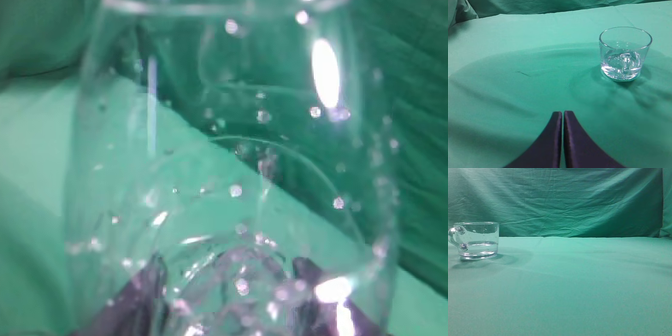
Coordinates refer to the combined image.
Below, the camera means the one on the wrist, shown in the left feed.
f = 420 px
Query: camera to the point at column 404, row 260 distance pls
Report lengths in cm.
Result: Maybe 50.3 centimetres.
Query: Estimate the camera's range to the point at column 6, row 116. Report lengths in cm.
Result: The depth is 60.3 centimetres.
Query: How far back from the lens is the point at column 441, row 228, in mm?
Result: Its depth is about 459 millimetres.
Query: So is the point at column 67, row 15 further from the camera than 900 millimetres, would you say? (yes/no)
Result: no
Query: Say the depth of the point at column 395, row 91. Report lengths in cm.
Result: Approximately 43.4 centimetres.
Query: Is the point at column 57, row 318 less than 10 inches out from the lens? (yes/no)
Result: no
